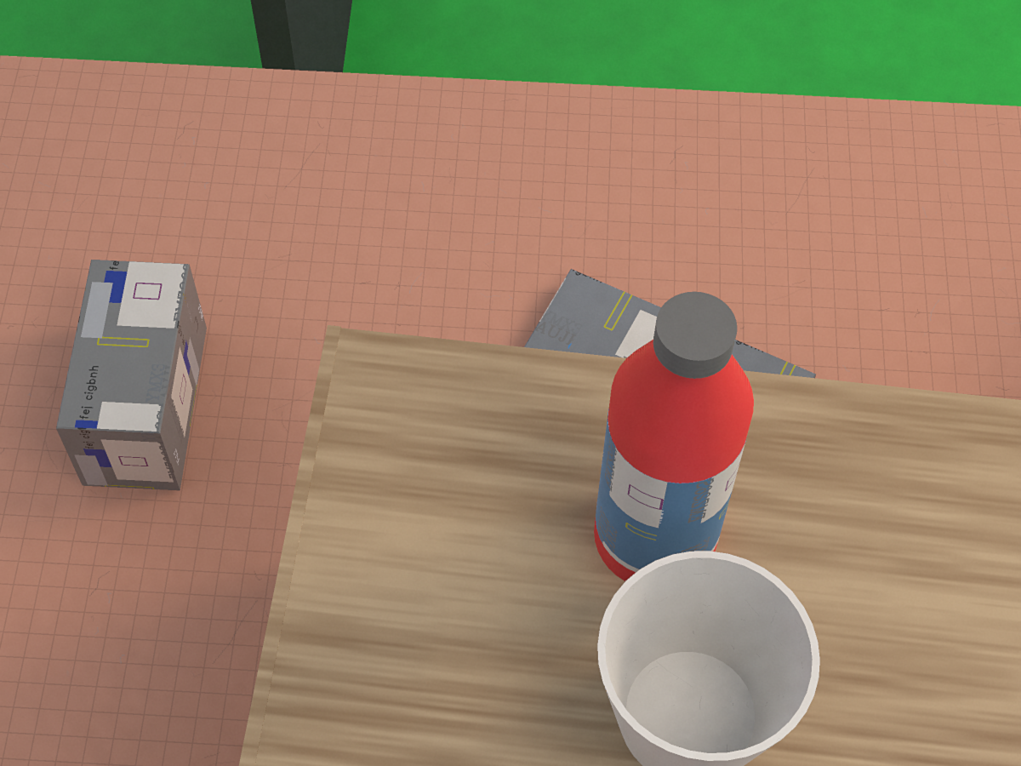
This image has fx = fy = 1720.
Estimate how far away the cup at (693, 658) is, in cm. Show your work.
Actual span: about 8.7 cm
Edges: (598, 658), (818, 658)
Span in pixels = 818 - 598 = 220 px
Distance = focal length * actual span / span in pixels = 1720 * 8.7 / 220 = 68.0 cm
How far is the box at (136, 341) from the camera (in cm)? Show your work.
Actual span: about 14.3 cm
Edges: (113, 487), (150, 262)
Span in pixels = sqrt((150 - 113)^2 + (487 - 262)^2) = 228 px
Distance = focal length * actual span / span in pixels = 1720 * 14.3 / 228 = 107.9 cm
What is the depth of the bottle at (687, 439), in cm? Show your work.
Actual span: about 5.5 cm
Edges: (605, 428), (744, 447)
Span in pixels = sqrt((744 - 605)^2 + (447 - 428)^2) = 140 px
Distance = focal length * actual span / span in pixels = 1720 * 5.5 / 140 = 67.6 cm
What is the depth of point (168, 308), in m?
1.06
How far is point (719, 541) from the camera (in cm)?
78.8
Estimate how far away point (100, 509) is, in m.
1.08
